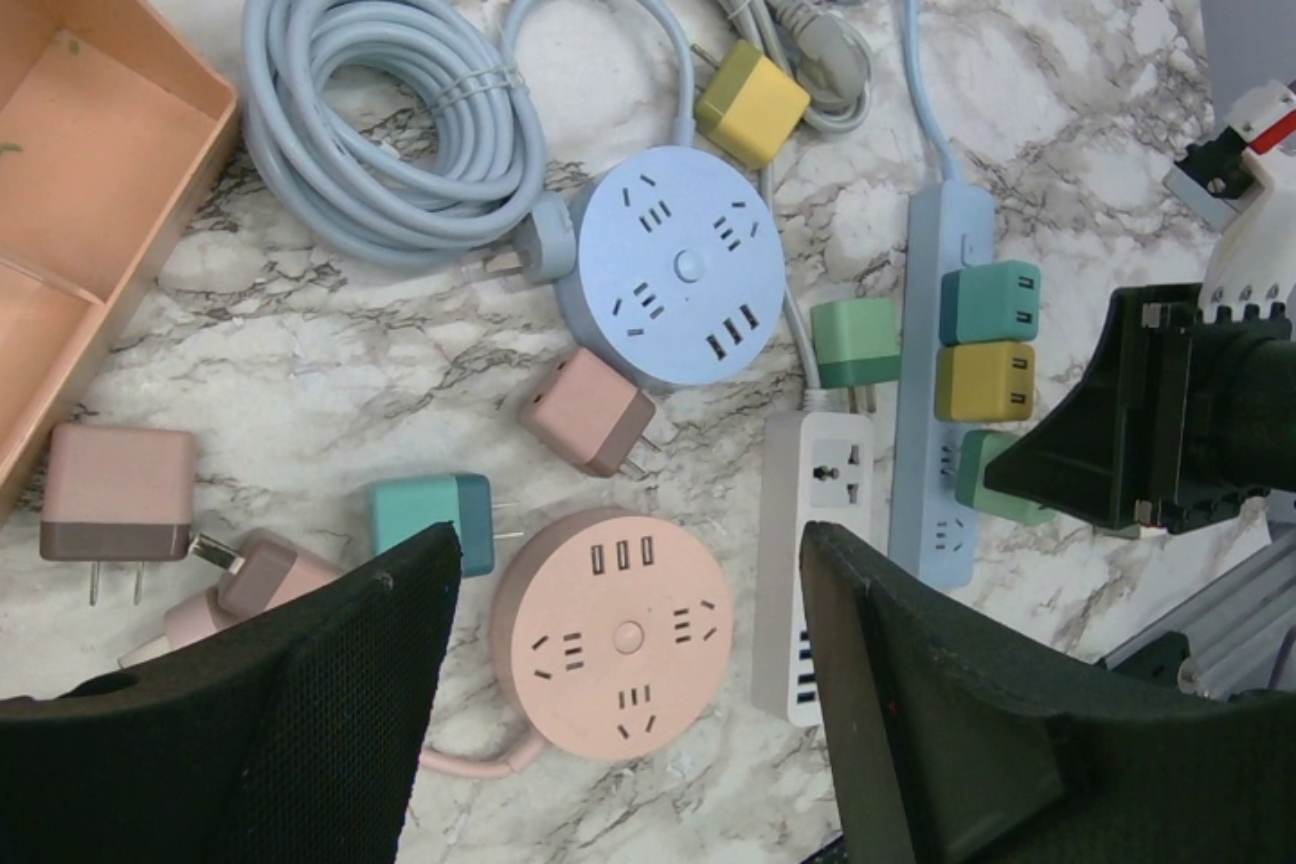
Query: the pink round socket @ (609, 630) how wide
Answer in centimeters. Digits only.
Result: 11
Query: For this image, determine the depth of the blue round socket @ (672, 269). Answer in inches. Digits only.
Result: 14
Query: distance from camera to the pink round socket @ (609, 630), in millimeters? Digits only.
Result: 337
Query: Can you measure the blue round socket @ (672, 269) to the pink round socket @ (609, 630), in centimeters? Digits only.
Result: 16
